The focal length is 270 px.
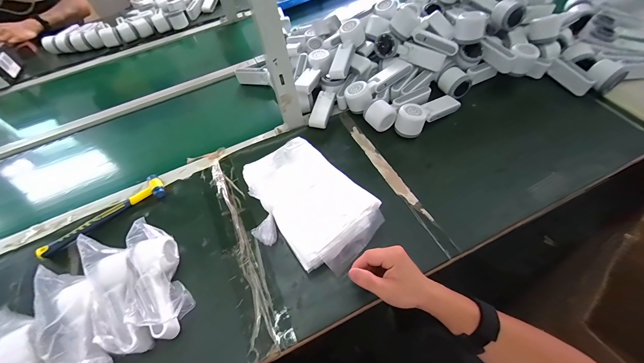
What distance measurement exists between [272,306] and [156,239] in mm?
229

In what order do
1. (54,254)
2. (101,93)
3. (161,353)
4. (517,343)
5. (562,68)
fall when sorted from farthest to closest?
(101,93), (562,68), (54,254), (161,353), (517,343)

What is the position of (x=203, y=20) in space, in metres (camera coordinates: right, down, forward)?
(-0.458, -0.621, 1.060)

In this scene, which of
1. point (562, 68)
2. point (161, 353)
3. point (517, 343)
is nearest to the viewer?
point (517, 343)

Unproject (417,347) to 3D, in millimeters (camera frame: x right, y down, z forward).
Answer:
(181, 315, 519)

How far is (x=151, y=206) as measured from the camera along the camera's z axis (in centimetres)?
56.7

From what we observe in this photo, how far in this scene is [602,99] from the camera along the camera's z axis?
616 millimetres

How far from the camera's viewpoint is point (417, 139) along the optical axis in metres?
0.645

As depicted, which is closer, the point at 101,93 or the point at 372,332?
the point at 372,332

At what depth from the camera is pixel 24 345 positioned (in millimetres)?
390

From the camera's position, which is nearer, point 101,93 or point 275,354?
point 275,354

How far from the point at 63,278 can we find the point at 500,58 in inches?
36.81

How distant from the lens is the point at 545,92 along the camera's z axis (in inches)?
25.73

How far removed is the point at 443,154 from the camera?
665 millimetres

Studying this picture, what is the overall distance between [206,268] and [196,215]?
0.386 ft

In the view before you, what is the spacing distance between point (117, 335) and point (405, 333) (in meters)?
0.481

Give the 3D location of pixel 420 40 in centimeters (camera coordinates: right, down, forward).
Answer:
(22.9, -32.9, 63.7)

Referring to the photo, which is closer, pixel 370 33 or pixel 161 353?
pixel 161 353

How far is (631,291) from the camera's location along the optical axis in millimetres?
813

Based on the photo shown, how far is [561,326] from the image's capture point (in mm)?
553

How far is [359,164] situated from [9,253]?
2.438 feet

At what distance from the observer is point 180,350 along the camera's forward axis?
435 millimetres

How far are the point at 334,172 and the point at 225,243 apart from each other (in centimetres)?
24.1
